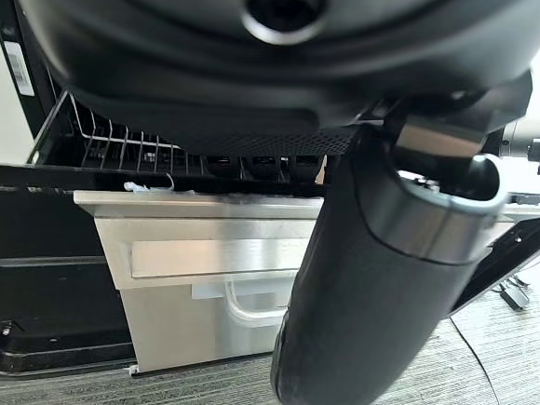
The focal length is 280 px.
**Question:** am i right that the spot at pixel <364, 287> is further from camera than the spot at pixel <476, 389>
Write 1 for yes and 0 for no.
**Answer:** 0

